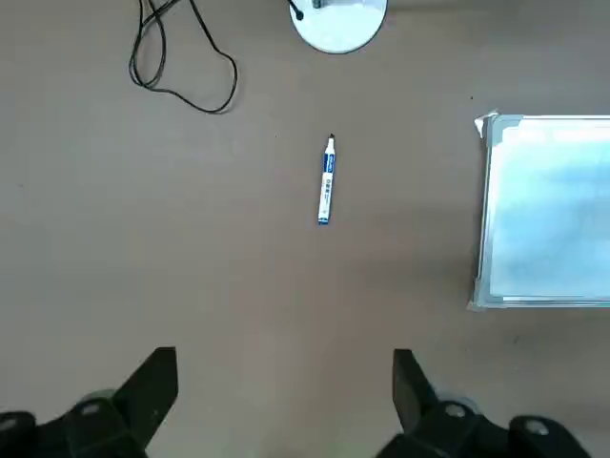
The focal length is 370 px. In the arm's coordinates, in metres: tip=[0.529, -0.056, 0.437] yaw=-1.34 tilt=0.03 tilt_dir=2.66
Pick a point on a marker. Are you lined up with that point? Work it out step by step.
Marker: at (329, 155)
Spot straight below the gripper: (310, 226)
Offset right in the image: about 0.029 m
Offset up in the image: about 0.109 m
Image right, in the arm's axes = (cos(yaw), sin(yaw)) = (cos(-1.34), sin(-1.34)) = (0.229, -0.973)
Image up, in the arm's axes = (-sin(yaw), cos(yaw)) = (0.973, 0.229)
Move = offset right * image right + offset up * image up = 0.029 * (0.229, -0.973) + 0.109 * (0.973, 0.229) = (0.113, -0.003) m
Goal = tip + move = (0.529, -0.056) + (0.113, -0.003) = (0.642, -0.059) m
Length of the move = sqrt(0.113^2 + (-0.003)^2) = 0.113 m
Lined up (within 0.02 m)? 0.113 >= 0.02, so no
